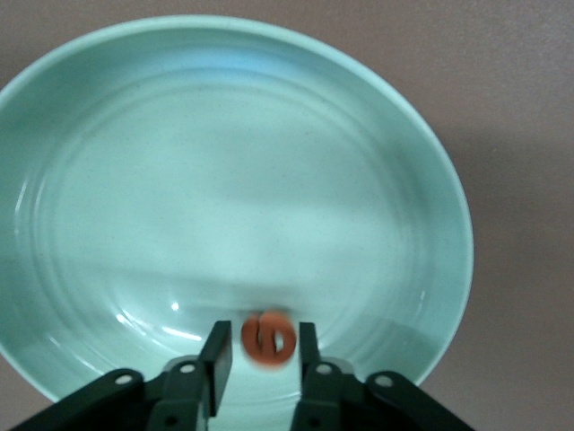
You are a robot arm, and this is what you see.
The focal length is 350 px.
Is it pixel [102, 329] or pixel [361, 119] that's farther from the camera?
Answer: pixel [102, 329]
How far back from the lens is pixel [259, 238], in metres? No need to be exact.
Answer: 0.15
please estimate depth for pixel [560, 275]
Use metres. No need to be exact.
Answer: 0.16
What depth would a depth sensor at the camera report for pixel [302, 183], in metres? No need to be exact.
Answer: 0.14
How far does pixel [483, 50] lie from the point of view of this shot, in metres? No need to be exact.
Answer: 0.13
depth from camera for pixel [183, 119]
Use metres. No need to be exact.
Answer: 0.13
